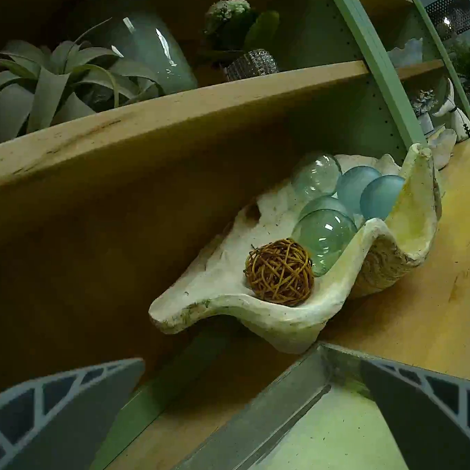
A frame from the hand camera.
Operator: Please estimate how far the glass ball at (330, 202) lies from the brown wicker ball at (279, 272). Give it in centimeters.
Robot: Just about 25.0 cm.
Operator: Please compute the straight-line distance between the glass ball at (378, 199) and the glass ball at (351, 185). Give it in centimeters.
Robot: About 12.2 cm, straight-line.
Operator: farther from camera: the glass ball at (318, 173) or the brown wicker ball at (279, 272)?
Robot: It's the glass ball.
